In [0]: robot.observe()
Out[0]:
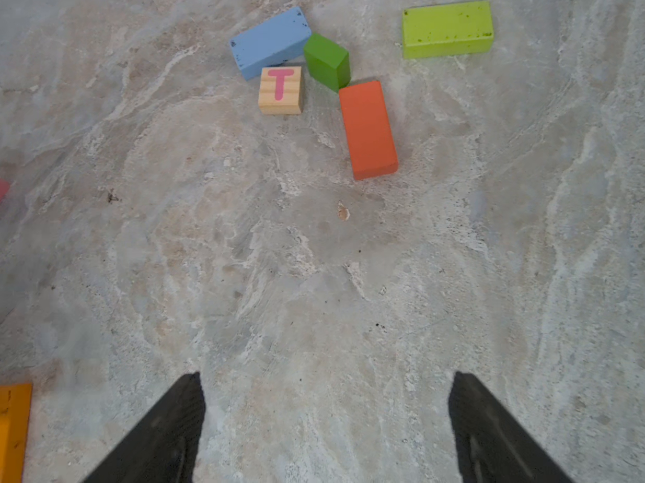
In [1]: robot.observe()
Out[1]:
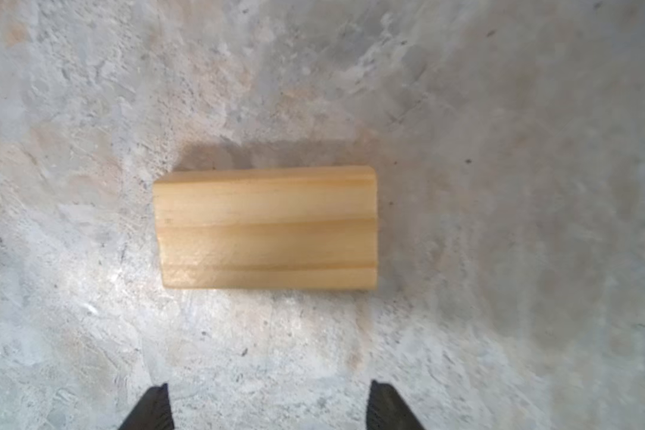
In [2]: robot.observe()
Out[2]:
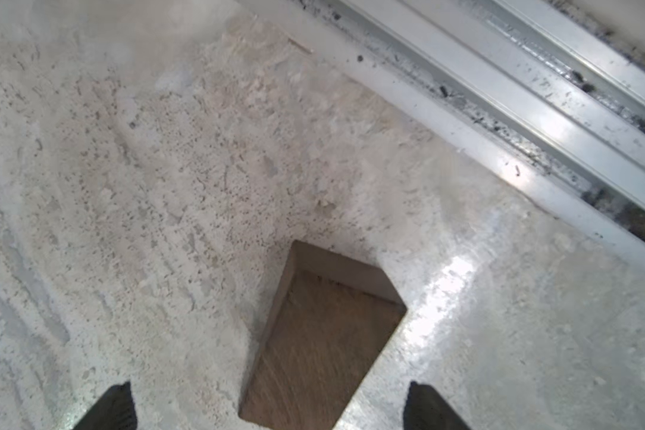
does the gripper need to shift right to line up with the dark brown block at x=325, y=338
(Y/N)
Y.

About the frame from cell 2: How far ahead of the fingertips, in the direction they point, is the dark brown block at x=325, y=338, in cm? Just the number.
1.7

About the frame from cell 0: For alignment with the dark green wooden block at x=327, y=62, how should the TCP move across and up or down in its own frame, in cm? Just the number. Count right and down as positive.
0.5, -5.4

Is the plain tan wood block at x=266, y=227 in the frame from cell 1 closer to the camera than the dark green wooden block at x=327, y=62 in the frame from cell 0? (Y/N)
Y.

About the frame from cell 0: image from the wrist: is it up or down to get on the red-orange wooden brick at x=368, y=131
up

